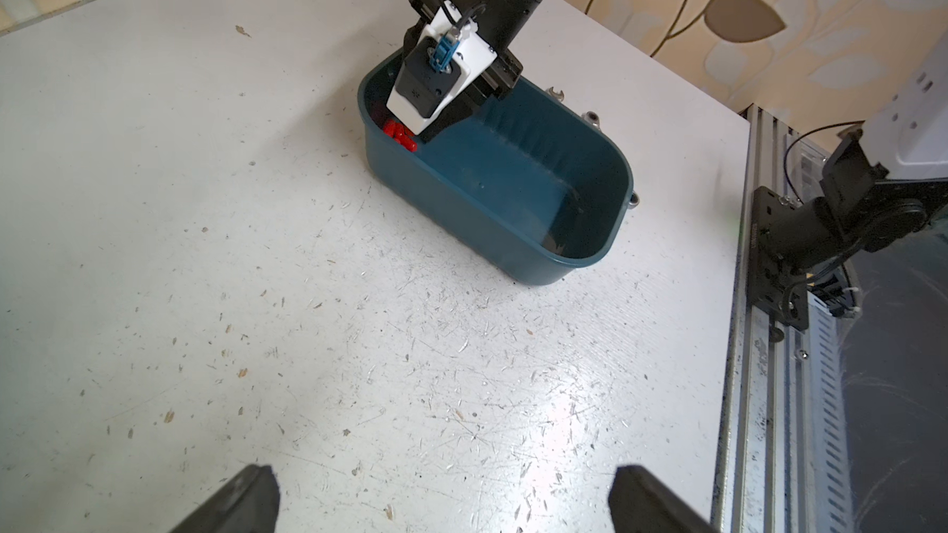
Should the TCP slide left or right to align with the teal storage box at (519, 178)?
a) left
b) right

b

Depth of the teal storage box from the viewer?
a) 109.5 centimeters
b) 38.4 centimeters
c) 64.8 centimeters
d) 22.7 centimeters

b

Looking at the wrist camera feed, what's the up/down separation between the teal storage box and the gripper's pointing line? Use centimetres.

up: 0.6 centimeters

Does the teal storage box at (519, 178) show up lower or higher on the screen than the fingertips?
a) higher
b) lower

a

